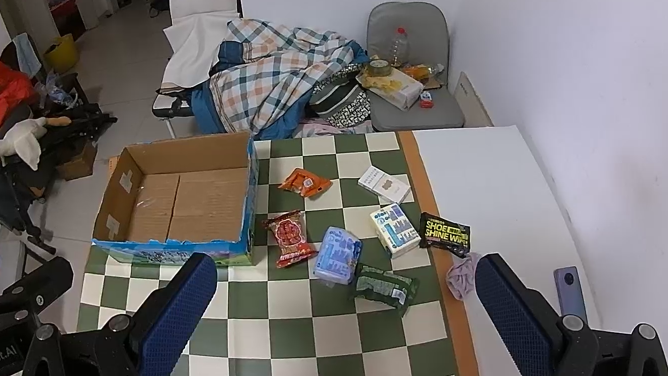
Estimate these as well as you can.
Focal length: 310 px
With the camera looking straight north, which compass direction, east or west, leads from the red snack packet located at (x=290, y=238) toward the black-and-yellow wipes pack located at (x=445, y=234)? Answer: east
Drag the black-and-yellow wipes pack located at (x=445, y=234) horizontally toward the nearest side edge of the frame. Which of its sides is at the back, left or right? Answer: left
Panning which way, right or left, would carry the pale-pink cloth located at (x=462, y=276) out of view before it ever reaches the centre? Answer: left
